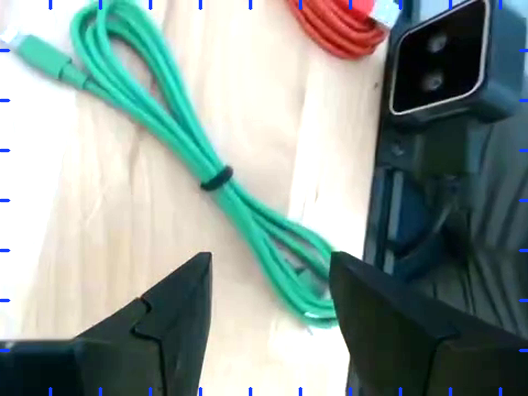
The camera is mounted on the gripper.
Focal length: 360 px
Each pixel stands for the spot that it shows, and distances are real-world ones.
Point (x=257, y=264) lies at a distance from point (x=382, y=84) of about 4.5 in.
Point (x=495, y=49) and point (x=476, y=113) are 1.0 in apart.
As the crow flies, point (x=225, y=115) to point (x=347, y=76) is 2.7 in.
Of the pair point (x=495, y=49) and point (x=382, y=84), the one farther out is point (x=382, y=84).
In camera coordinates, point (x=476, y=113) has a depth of 6.1 in.
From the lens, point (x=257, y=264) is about 6.1 in away.
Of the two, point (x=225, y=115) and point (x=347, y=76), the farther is point (x=347, y=76).
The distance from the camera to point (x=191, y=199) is 5.6 in.
